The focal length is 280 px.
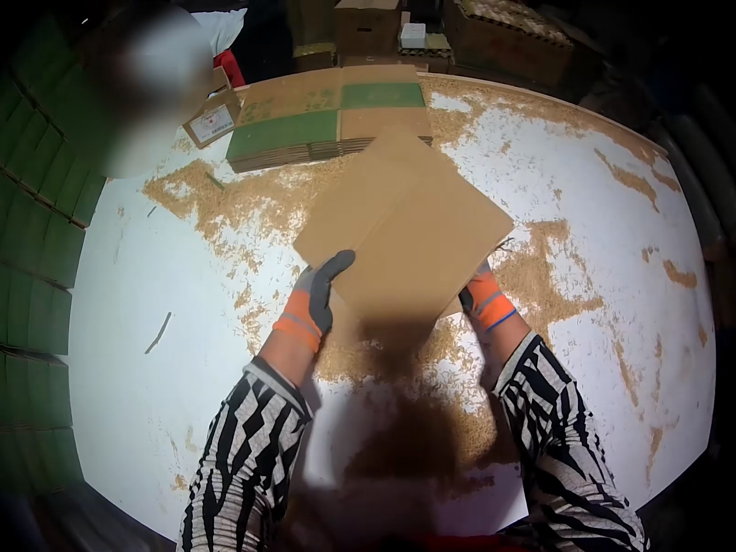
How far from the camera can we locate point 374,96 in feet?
1.799

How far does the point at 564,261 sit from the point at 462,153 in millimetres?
324

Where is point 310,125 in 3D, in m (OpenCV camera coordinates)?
(-0.124, -0.316, 0.528)

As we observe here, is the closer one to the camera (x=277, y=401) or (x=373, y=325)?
(x=277, y=401)

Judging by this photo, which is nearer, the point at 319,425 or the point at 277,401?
the point at 277,401

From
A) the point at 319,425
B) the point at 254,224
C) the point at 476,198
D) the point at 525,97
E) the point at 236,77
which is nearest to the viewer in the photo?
the point at 476,198

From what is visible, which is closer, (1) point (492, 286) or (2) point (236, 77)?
(1) point (492, 286)

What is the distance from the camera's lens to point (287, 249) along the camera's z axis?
51.1 cm

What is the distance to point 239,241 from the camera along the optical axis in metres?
0.523

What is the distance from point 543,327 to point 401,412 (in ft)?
0.990

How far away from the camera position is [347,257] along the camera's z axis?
0.389 meters

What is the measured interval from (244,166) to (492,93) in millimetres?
693

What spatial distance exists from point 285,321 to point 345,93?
20.68 inches

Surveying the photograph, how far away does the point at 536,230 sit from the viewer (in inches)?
19.91

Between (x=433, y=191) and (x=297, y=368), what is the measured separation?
11.28 inches

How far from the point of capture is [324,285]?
1.200 ft

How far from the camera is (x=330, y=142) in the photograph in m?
0.520

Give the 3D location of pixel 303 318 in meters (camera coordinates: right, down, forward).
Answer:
(-0.081, 0.053, 0.348)

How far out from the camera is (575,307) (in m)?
0.459

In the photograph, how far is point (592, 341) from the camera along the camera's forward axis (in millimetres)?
441

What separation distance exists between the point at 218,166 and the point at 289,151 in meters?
0.218

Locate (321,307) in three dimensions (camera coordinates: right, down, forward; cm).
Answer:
(-6.0, 4.0, 36.5)

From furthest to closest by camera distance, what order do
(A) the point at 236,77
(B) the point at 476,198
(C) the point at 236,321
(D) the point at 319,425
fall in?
(A) the point at 236,77 > (C) the point at 236,321 > (D) the point at 319,425 > (B) the point at 476,198
